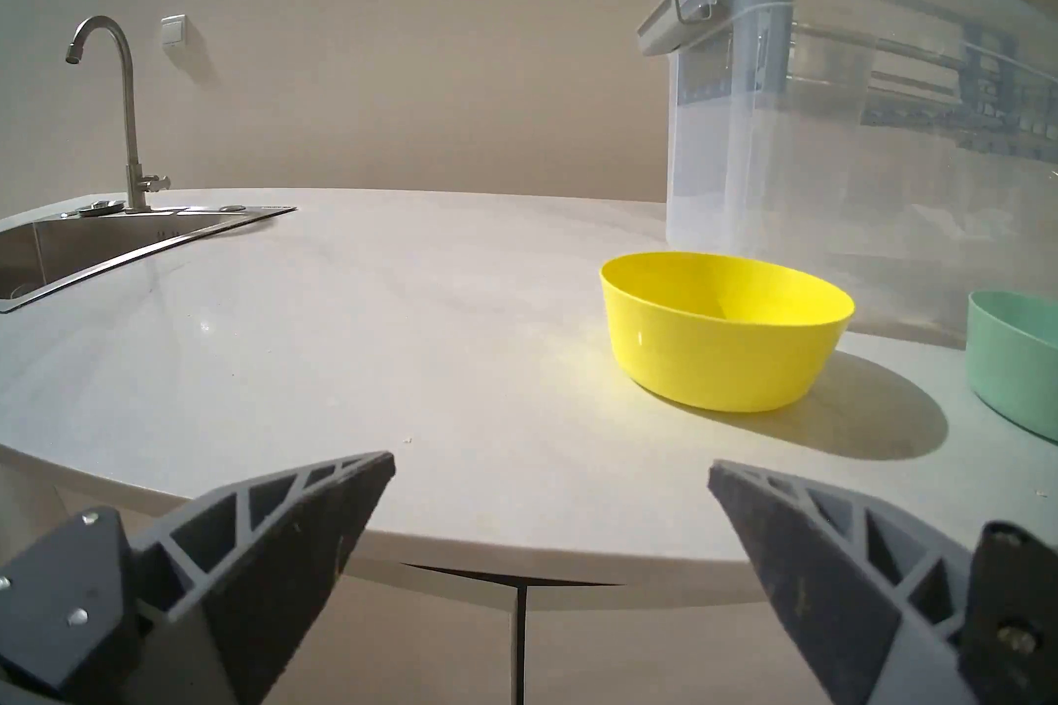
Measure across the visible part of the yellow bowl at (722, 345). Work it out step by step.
Actual size ≈ 9.5 cm
Edges: (607, 318), (835, 348)
Apparent size = √((835 - 607)² + (348 - 318)²) = 230 px
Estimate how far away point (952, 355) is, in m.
0.28
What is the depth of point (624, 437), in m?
0.18
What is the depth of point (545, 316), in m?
0.31
